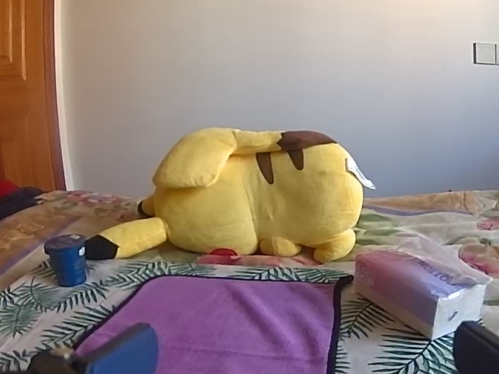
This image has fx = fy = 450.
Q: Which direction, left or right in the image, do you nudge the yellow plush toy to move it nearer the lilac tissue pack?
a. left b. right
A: b
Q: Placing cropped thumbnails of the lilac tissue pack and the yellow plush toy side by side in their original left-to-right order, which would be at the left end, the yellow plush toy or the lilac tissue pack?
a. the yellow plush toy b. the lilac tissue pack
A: a
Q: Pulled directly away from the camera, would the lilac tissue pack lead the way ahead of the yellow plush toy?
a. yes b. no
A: b
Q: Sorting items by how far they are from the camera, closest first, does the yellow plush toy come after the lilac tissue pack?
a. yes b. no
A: a
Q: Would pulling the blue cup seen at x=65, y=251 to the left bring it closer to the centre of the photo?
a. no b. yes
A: a
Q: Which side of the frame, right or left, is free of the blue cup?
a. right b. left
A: a
